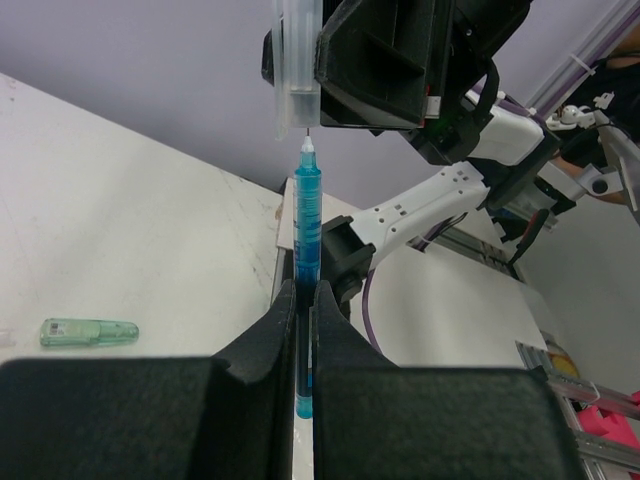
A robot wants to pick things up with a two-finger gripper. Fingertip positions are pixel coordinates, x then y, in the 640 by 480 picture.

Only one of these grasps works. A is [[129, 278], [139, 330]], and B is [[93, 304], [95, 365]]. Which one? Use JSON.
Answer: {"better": "B", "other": "finger_hits_object"}

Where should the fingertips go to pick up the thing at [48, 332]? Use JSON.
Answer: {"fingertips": [[91, 354], [92, 314]]}

